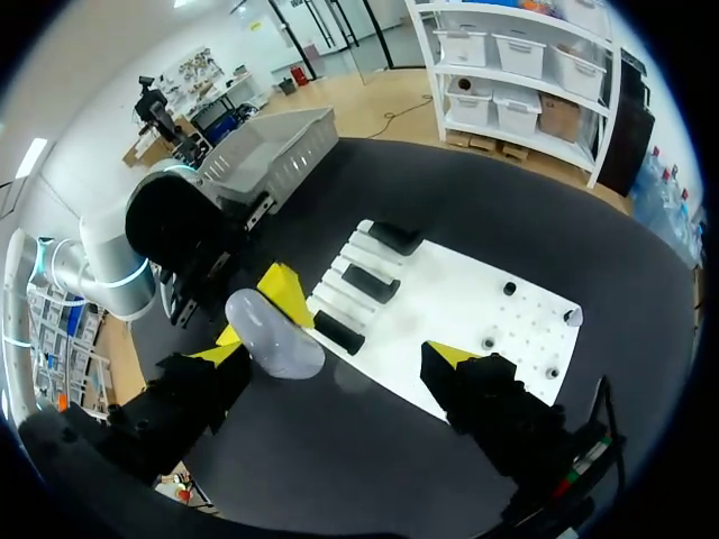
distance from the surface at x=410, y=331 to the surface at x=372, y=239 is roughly 4.8 inches
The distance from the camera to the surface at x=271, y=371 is 4.2 inches.
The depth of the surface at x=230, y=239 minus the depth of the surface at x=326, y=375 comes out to -2.5 inches.
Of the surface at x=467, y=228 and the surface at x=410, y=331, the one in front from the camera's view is the surface at x=410, y=331.
